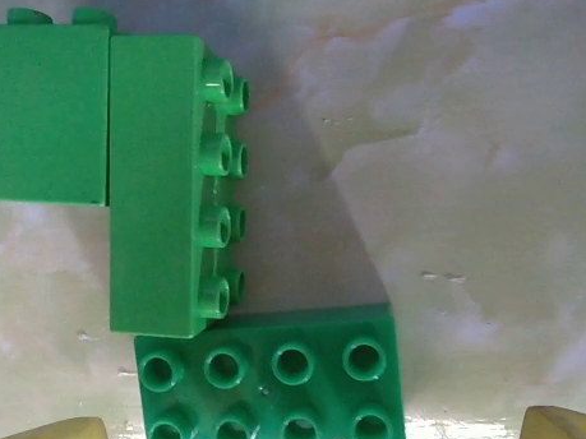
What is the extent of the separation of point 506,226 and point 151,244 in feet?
0.28

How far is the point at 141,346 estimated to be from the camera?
0.12 meters

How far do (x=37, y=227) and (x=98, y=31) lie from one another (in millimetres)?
66

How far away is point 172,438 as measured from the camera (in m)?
0.12

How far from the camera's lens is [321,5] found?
0.13 metres

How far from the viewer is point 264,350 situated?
115 millimetres

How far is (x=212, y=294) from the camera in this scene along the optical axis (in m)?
0.11

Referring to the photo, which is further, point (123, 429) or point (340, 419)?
point (123, 429)

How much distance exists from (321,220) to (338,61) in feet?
0.14

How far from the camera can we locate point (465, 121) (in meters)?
0.12

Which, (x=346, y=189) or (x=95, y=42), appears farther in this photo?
(x=346, y=189)

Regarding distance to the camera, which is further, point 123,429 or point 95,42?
point 123,429

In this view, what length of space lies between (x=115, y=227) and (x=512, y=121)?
0.321 feet

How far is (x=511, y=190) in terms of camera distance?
0.12 m

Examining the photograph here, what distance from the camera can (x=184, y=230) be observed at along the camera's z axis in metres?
0.10

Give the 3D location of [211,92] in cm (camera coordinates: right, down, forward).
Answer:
(-1.7, -2.7, 10.7)

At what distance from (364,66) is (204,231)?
0.06m

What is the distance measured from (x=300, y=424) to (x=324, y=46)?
94mm

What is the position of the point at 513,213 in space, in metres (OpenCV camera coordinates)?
(0.056, -0.001, 0.124)

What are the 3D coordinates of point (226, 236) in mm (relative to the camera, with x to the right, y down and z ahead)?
(-15, 4, 114)

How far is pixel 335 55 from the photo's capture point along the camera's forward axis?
5.11 inches
